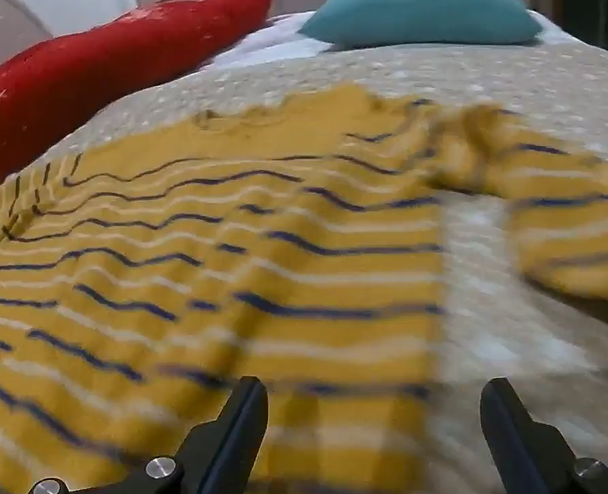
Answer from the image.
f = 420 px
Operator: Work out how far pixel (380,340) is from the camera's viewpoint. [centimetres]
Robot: 17.2cm, roughly.
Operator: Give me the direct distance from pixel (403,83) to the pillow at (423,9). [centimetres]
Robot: They're about 29.4cm apart.
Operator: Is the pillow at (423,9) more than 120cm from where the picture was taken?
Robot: no
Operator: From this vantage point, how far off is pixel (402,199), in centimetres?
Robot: Estimated at 24.8cm.
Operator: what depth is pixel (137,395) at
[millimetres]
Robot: 169mm.
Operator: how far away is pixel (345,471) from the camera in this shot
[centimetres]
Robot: Pixel (345,471) sits about 13.1cm away.
